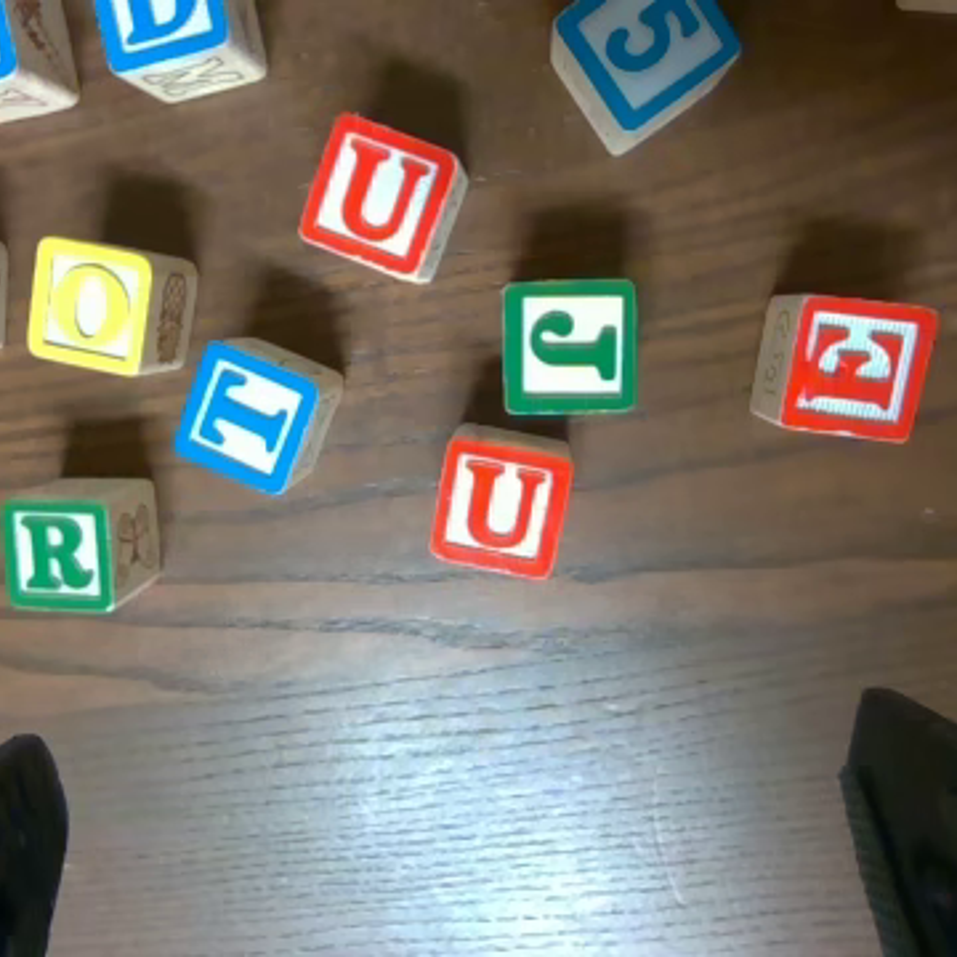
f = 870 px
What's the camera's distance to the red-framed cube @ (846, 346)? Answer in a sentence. The red-framed cube @ (846, 346) appears at a camera distance of 0.191 m.
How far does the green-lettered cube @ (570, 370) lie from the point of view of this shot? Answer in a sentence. The distance from the camera to the green-lettered cube @ (570, 370) is 0.200 m.
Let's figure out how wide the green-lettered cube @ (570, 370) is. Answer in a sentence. The width across the green-lettered cube @ (570, 370) works out to 0.030 m.
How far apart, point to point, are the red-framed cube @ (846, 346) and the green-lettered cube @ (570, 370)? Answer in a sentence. Between the red-framed cube @ (846, 346) and the green-lettered cube @ (570, 370), the distance is 0.061 m.
